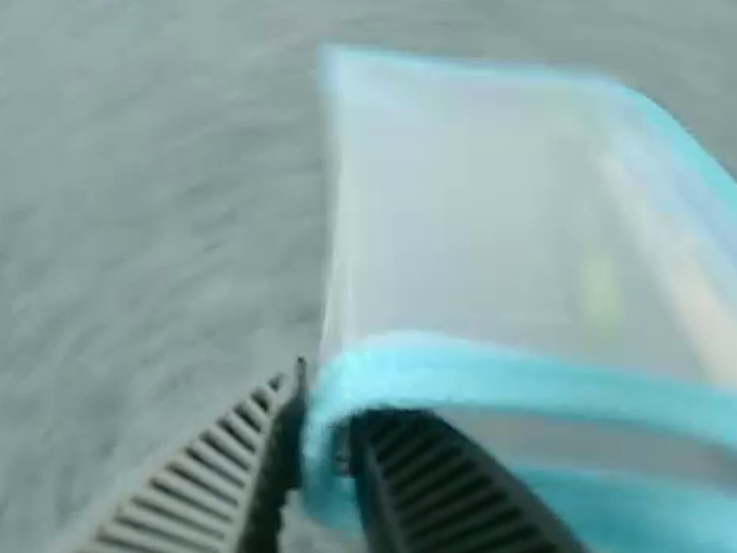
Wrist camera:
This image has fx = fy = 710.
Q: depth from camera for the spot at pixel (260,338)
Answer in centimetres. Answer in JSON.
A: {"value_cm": 24}
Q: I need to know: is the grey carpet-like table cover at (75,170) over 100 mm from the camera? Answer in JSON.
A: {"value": true}
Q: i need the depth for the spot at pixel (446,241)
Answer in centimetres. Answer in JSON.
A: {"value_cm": 22}
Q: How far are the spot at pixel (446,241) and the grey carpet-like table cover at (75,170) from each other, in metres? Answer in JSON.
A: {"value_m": 0.16}
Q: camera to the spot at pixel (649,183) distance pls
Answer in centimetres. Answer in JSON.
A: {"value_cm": 24}
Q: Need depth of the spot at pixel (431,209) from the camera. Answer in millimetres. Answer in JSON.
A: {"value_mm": 235}
